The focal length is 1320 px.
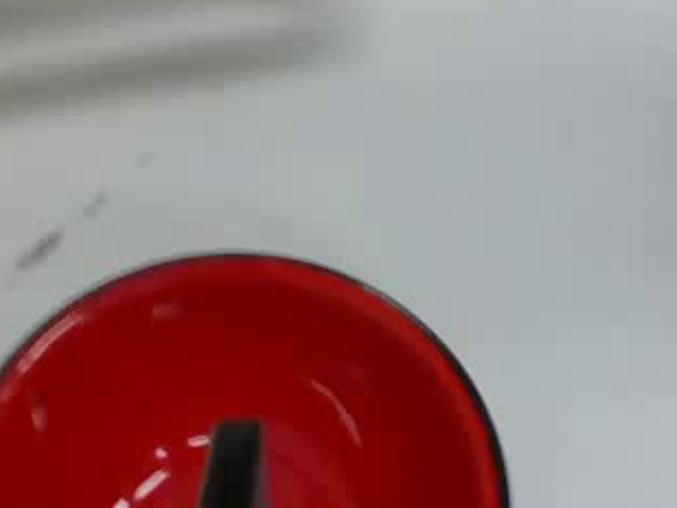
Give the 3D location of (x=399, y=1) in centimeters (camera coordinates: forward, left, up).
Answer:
(49.6, -2.3, 9.4)

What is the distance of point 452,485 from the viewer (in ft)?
1.293

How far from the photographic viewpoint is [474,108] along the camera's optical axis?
48.2 centimetres

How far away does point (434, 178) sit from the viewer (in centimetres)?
47.0

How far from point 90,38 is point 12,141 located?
4.9cm

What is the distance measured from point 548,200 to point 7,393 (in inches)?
7.94

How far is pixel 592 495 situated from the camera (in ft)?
1.417

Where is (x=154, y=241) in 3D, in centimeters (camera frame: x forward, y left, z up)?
(45.2, 6.3, 0.4)

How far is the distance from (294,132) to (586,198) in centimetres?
10.6

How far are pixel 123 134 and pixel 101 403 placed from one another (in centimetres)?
11.1

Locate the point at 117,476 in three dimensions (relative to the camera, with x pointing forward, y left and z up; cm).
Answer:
(40.2, 6.7, -6.8)

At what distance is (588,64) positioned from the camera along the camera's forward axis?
49.2cm

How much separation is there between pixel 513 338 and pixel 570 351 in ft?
0.065

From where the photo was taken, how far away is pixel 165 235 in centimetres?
45.3

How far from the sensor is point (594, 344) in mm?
452

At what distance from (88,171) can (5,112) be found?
0.122 feet

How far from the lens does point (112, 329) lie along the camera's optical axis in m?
0.388

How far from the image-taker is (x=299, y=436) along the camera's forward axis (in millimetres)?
416
